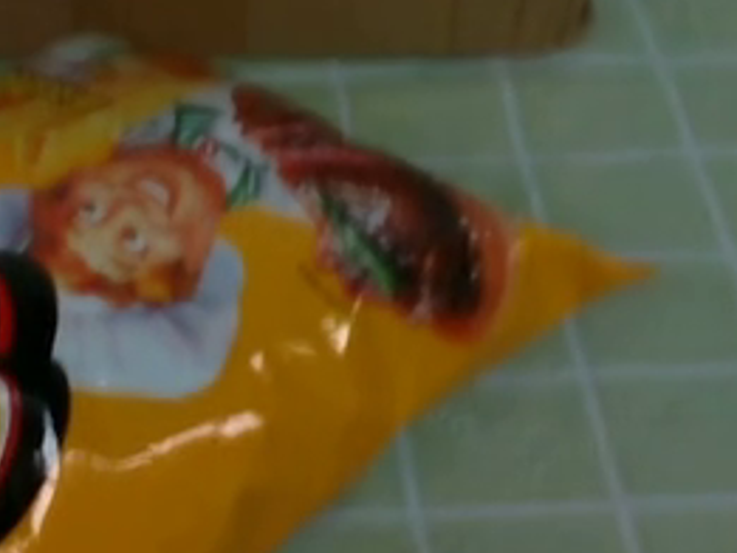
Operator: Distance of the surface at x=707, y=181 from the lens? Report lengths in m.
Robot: It's about 0.499 meters away.
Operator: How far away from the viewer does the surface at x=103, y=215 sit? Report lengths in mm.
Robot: The camera is 360 millimeters from the surface at x=103, y=215.
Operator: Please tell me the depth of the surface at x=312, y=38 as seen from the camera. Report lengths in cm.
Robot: The depth is 51.3 centimeters.
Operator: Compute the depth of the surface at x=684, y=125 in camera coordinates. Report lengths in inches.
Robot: The depth is 20.3 inches.
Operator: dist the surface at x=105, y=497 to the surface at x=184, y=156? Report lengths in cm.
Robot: Best guess: 8.5 centimeters.
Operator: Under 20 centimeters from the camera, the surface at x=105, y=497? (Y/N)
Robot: N
